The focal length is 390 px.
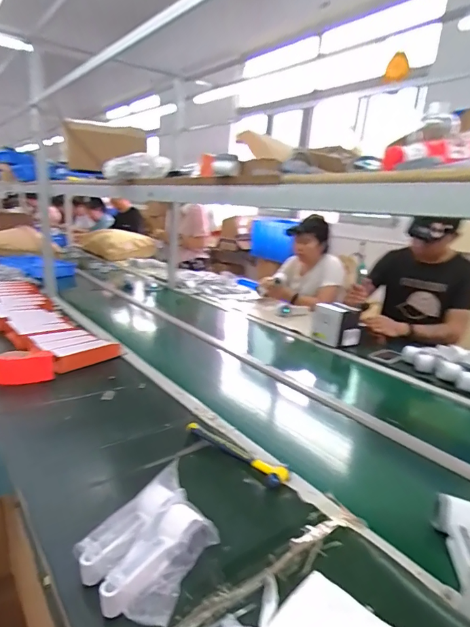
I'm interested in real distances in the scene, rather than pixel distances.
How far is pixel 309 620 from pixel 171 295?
2.29 metres

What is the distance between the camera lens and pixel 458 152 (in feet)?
1.91

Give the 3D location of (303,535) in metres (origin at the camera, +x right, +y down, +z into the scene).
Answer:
(0.105, 0.345, 0.592)

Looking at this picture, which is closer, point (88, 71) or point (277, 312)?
point (88, 71)

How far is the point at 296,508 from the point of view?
652 mm

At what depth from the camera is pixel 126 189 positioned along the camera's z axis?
1.17 metres

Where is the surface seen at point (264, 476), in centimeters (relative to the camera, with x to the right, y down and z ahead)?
(5.5, 30.7, 72.1)

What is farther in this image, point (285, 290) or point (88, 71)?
point (285, 290)

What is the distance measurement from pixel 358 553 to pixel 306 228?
1.64 m

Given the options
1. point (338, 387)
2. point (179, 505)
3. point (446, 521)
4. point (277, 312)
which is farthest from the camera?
point (277, 312)

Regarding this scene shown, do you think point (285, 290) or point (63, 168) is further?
point (285, 290)

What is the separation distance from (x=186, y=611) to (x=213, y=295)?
1797 millimetres

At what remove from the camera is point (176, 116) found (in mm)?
2283

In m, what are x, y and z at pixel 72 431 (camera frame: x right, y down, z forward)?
(-0.361, 0.264, 0.842)

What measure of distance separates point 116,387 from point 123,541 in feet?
1.85

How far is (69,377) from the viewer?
3.561 feet

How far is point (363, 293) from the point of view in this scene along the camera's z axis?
5.251ft

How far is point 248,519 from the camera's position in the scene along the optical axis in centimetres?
61.6

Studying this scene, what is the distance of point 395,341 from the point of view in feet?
5.41

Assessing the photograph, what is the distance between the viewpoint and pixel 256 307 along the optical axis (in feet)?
6.65

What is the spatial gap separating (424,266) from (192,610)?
1.64 m

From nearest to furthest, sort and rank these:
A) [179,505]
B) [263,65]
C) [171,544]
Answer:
[171,544]
[179,505]
[263,65]

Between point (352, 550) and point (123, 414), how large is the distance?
57.3 centimetres
